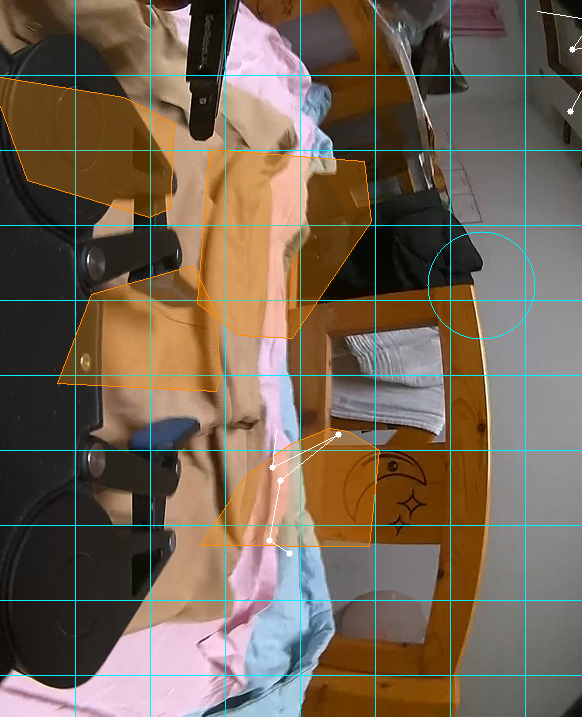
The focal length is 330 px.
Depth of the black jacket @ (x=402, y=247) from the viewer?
Approx. 65.3cm.
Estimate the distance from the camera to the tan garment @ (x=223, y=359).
Approx. 21.4cm.
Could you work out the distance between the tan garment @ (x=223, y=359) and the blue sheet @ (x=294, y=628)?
Approx. 32.3cm.
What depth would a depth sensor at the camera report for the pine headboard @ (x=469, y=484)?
Approx. 30.1cm.
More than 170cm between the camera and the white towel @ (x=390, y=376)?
No.
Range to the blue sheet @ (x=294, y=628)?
Approx. 29.6cm.
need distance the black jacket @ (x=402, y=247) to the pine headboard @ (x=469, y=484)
Approx. 52.3cm.
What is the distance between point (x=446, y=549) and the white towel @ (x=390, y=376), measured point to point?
Approx. 50.9cm.
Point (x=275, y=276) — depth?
Approx. 36.3cm.
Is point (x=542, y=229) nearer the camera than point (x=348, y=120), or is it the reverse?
Point (x=348, y=120).
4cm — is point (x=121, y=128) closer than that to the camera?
No.
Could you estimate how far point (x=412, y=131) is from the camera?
Approx. 62.2cm.
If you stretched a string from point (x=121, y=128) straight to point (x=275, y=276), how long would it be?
Approx. 31.5cm.
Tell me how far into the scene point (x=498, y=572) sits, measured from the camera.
Approx. 126.6cm.
